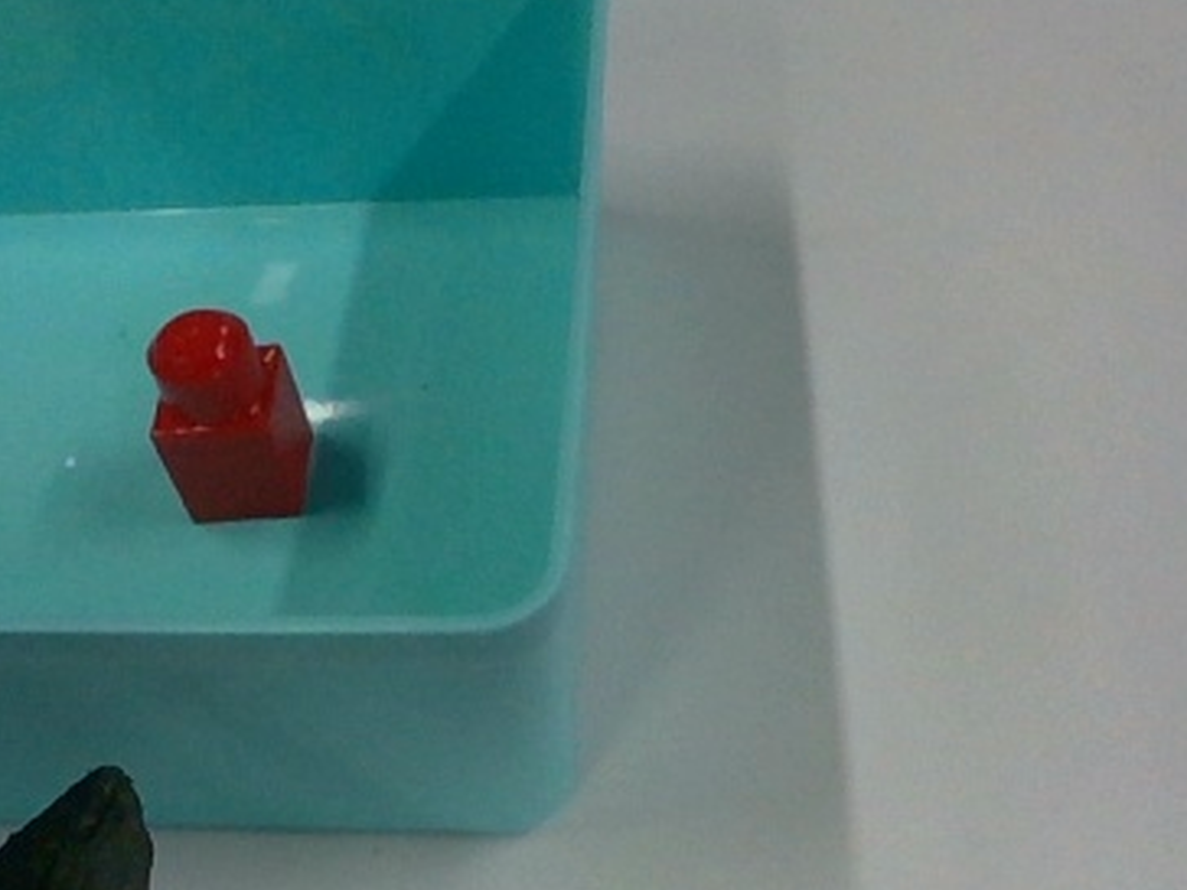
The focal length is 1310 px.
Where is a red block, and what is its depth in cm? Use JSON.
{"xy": [233, 438], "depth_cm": 33.2}
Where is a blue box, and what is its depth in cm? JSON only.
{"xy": [21, 148], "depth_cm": 42.4}
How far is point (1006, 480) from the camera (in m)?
0.346
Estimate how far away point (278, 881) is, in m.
0.288
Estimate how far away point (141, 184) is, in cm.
43.2
